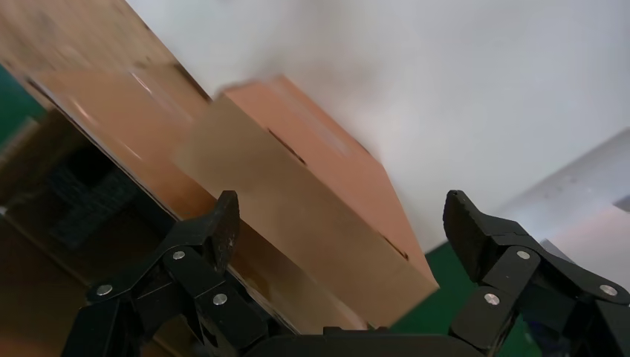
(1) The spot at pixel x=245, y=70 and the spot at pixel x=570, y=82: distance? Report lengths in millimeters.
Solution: 342 mm.
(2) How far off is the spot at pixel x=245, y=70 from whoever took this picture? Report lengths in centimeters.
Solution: 32.1 cm.
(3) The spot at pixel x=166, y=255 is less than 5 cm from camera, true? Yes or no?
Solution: No.
